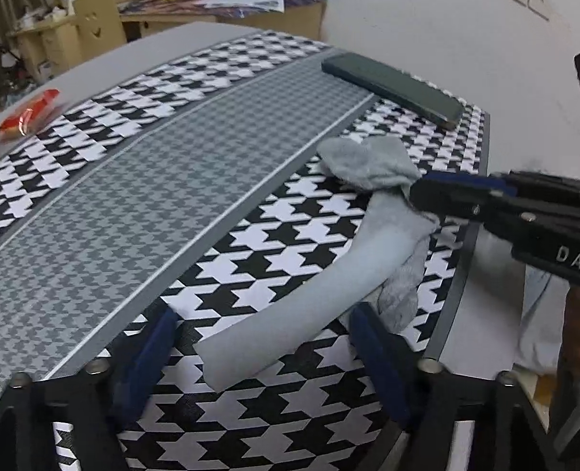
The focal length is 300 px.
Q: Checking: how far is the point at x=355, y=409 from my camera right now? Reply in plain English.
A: The point at x=355, y=409 lies at roughly 0.099 metres from the camera.
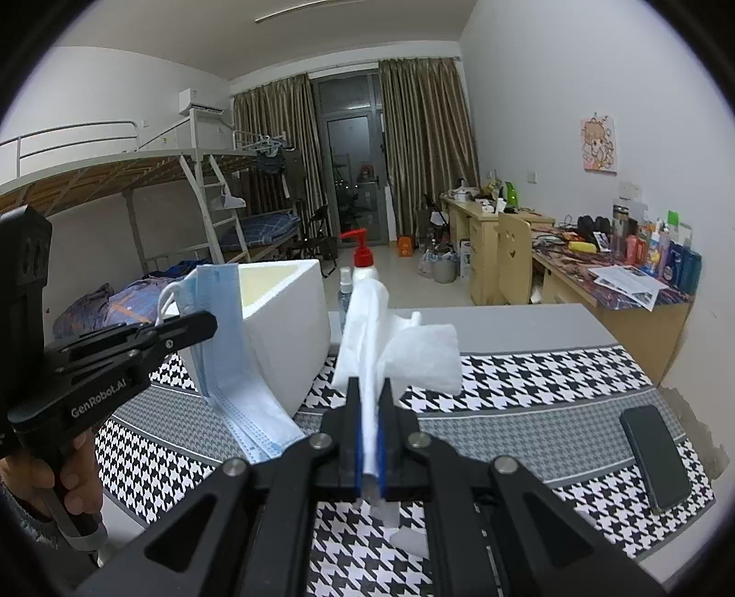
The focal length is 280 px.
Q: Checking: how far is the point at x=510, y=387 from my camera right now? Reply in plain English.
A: The point at x=510, y=387 lies at roughly 0.325 metres from the camera.
